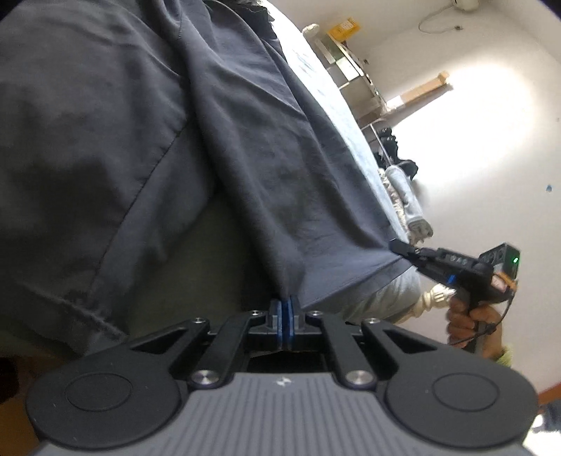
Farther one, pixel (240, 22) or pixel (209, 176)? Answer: Pixel (240, 22), by depth.
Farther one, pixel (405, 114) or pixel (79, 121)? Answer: Pixel (405, 114), by depth.
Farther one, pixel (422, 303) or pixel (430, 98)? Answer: Pixel (430, 98), by depth.
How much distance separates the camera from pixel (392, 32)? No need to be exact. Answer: About 183 cm from the camera.
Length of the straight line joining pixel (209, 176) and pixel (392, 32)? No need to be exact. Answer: Estimated: 289 cm.
